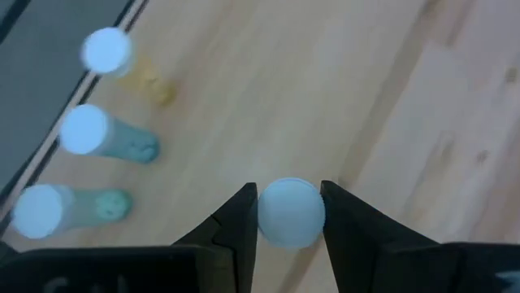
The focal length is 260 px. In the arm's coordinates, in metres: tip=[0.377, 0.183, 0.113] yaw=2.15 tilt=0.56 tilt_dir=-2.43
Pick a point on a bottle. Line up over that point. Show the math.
Bottle: at (290, 212)
Where the gripper would land: (286, 195)
Gap right in the picture ≈ 0.001 m
Gap up in the picture ≈ -0.007 m
Picture right, in the arm's axes = (cos(yaw), sin(yaw)) = (cos(2.15), sin(2.15)) = (-0.547, 0.837)
Picture up, in the arm's axes = (-sin(yaw), cos(yaw)) = (-0.837, -0.547)
Move = gap right · picture right + gap up · picture up = 0.001 · (-0.547, 0.837) + (-0.007) · (-0.837, -0.547) = (0.005, 0.005) m
Goal = tip + move = (0.377, 0.183) + (0.005, 0.005) = (0.382, 0.188) m
Distance to move = √(0.005² + 0.005²) = 0.007 m
Lined up before the move (within 0.02 m)? 0.007 < 0.02, so yes
